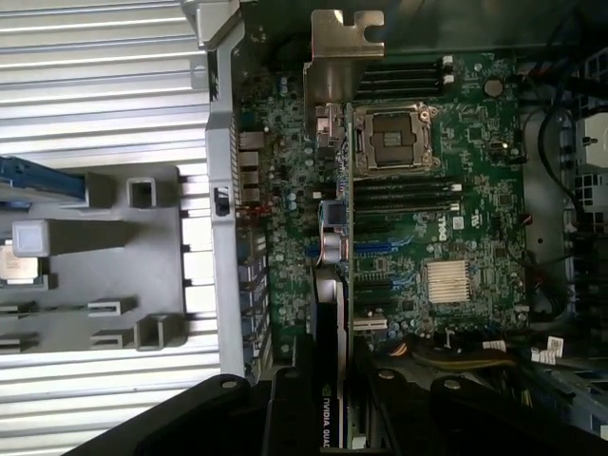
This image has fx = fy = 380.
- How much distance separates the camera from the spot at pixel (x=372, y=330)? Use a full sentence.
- The spot at pixel (x=372, y=330) appears at a camera distance of 40.8cm.
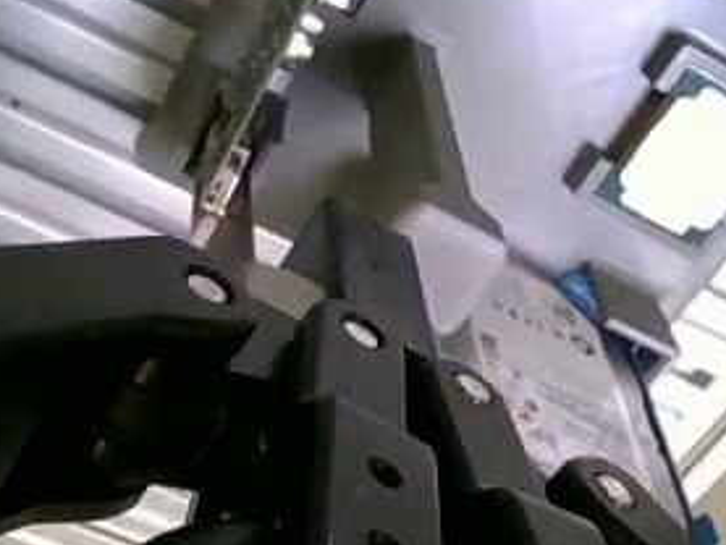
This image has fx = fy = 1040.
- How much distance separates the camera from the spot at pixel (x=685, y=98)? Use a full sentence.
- The spot at pixel (x=685, y=98) appears at a camera distance of 35.4cm.
